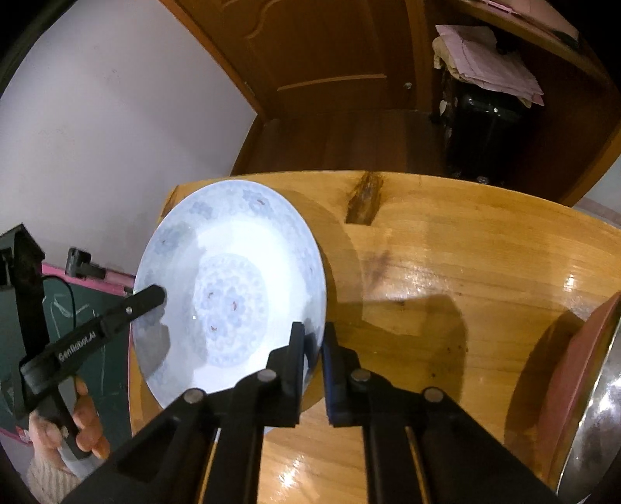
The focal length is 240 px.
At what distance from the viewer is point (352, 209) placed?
0.149 metres

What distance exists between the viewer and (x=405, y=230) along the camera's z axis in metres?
0.134

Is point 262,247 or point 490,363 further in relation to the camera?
point 262,247

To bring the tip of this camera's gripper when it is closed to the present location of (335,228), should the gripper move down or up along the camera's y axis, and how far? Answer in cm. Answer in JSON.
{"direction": "up", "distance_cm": 6.1}

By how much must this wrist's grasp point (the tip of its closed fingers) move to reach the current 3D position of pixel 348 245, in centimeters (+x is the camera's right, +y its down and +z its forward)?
(2.2, -5.0, 1.5)

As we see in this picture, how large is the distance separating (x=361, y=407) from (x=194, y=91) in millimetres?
1126

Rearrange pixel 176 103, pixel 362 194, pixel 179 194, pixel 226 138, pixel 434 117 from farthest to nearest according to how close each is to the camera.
pixel 226 138
pixel 434 117
pixel 176 103
pixel 179 194
pixel 362 194

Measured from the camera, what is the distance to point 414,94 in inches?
31.01

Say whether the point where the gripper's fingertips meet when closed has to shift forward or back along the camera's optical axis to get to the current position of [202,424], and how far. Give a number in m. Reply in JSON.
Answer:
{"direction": "back", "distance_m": 0.073}

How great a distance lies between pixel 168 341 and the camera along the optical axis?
0.166m

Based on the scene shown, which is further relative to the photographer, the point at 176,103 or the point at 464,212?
the point at 176,103

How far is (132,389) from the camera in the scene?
0.193 m

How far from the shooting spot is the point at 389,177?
14.6 cm

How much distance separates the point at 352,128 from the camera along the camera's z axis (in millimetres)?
963

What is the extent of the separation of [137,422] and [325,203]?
319mm

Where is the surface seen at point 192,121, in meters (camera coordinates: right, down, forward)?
(-0.487, -0.601, 0.754)

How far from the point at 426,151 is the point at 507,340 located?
0.958 meters

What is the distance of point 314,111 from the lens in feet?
3.460

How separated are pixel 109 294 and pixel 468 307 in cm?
56.6

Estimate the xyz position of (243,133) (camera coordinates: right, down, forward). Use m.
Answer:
(-0.350, -0.689, 1.053)

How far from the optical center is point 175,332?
0.169m

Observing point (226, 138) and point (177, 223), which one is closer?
point (177, 223)

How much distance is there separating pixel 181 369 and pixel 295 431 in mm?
98

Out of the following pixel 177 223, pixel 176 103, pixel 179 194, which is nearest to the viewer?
pixel 177 223

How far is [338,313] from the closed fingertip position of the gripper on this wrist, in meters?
0.019

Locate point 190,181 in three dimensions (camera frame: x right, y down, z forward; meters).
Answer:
(-0.492, -0.351, 0.835)

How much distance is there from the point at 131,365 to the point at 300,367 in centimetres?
24.4
